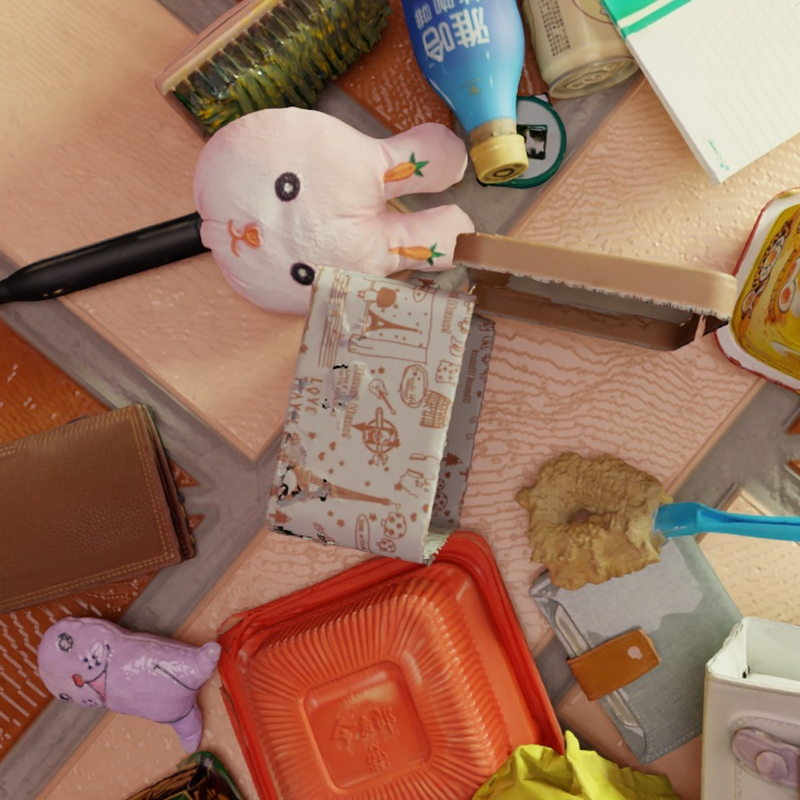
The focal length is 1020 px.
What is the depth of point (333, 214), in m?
0.565
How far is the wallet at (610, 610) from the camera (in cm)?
60.9
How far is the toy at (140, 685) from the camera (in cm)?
60.8
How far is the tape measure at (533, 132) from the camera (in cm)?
61.4
